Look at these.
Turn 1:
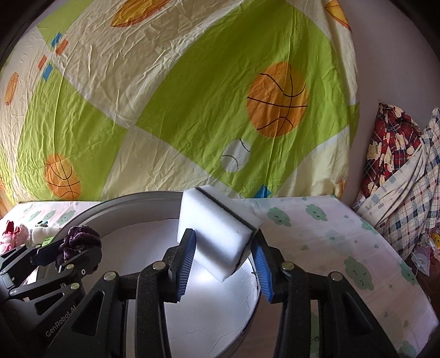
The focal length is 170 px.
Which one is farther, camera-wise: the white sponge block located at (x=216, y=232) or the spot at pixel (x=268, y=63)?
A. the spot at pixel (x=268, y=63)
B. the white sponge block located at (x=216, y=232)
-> A. the spot at pixel (x=268, y=63)
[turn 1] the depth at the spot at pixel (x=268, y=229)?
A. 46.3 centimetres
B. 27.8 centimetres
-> B. 27.8 centimetres
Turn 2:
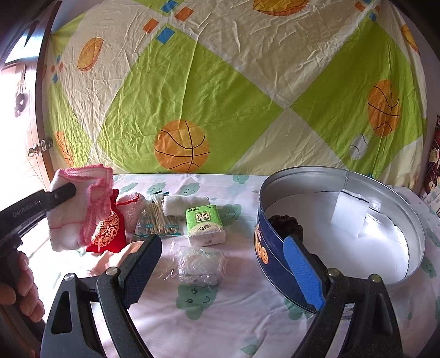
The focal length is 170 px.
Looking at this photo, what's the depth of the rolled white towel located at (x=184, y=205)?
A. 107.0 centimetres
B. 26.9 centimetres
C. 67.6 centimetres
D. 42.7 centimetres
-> B. 26.9 centimetres
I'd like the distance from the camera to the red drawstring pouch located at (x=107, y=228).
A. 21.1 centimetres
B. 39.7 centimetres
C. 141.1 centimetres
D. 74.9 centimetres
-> A. 21.1 centimetres
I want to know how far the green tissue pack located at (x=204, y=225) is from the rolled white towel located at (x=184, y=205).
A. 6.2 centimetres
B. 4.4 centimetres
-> A. 6.2 centimetres
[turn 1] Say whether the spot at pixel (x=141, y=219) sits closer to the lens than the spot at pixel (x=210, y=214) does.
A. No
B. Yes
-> A. No
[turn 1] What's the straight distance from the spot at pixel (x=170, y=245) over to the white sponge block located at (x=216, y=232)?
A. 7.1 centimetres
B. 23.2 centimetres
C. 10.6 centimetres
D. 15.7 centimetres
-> D. 15.7 centimetres
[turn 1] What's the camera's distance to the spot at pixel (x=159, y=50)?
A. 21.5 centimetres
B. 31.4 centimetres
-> A. 21.5 centimetres
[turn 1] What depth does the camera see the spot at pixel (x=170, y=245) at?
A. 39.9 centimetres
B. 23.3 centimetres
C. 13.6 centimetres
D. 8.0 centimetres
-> B. 23.3 centimetres
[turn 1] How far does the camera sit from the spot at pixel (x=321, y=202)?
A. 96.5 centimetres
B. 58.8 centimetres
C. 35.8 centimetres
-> C. 35.8 centimetres
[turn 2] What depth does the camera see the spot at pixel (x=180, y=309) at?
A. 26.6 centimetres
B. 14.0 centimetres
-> B. 14.0 centimetres
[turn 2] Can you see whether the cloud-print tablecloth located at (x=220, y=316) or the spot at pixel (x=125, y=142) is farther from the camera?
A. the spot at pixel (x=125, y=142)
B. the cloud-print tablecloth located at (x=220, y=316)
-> A. the spot at pixel (x=125, y=142)
